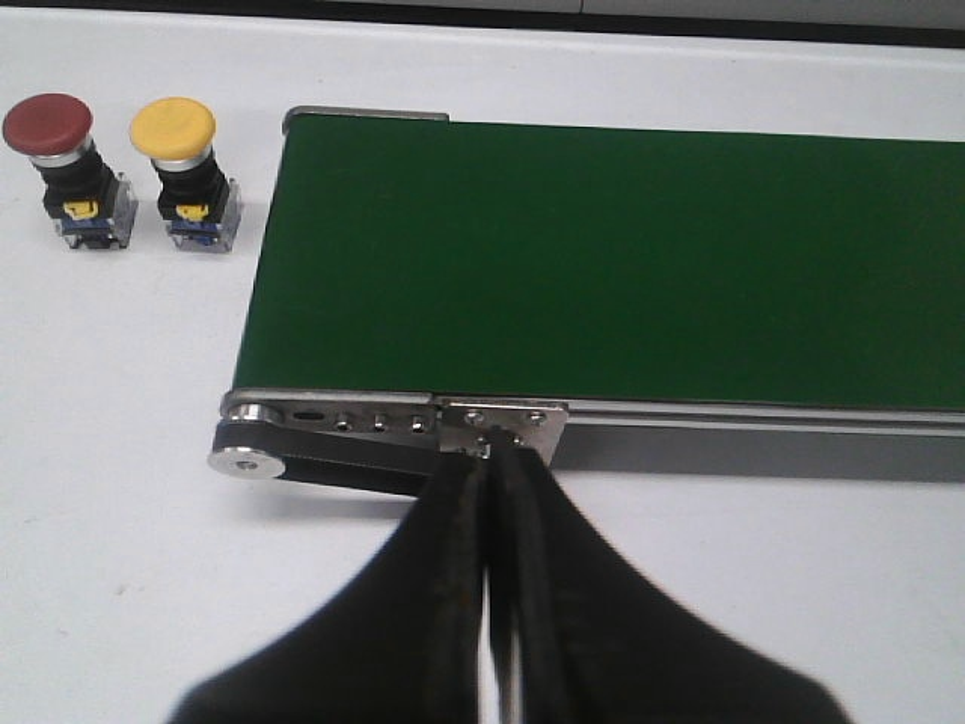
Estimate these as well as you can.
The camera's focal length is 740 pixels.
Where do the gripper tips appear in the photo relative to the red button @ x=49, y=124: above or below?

Below

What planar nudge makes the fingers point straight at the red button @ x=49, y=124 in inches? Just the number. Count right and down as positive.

(-7.6, -1.6)

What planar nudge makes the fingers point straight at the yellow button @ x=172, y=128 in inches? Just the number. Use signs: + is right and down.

(-5.5, -1.5)

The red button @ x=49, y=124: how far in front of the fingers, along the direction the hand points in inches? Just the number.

10.1

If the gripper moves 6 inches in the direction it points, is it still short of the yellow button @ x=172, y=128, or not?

Yes

